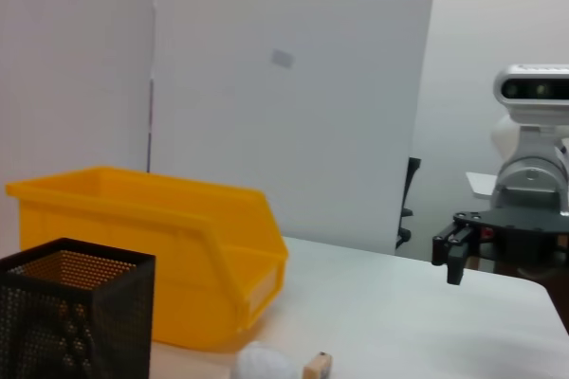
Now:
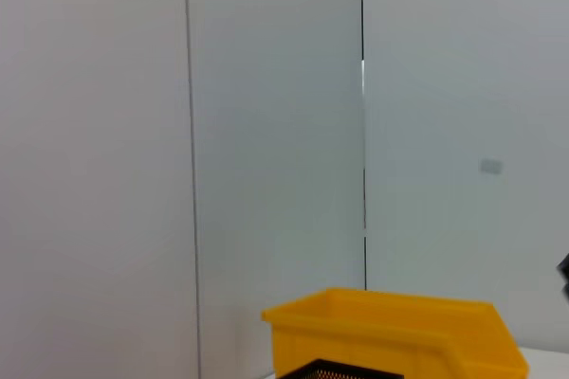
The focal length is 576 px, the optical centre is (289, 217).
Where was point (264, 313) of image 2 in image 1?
[9, 186]
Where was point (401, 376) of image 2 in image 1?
[153, 257]
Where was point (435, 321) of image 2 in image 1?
[206, 206]
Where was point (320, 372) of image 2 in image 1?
[64, 252]
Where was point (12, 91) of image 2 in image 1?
out of view
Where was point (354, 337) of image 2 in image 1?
[113, 217]
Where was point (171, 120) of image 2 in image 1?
out of view
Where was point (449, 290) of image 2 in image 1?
[231, 180]
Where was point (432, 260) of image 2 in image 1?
[218, 148]
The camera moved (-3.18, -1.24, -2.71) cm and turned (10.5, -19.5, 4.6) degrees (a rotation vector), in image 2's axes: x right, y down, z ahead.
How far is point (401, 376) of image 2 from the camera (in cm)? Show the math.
In image 1: (153, 257)
Lens distortion: small
With the camera's turn undone = (153, 257) rotated by (-10.5, 19.5, -4.6) degrees = (359, 368)
Shift in x = 359 - 401 = -42 px
Pixels from centre = 359 - 289 = 70 px
Depth = (focal length * move right - pixels from centre * move ahead) / shift = (576 * (-3.18) - 70 * (-2.71)) / (-42) = (-1831.68 - (-189.7)) / (-42) = -1641.98 / (-42) = 39.1 cm
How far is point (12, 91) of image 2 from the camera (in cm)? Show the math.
In image 1: out of view, so can't triangulate
Depth: about 43.3 cm
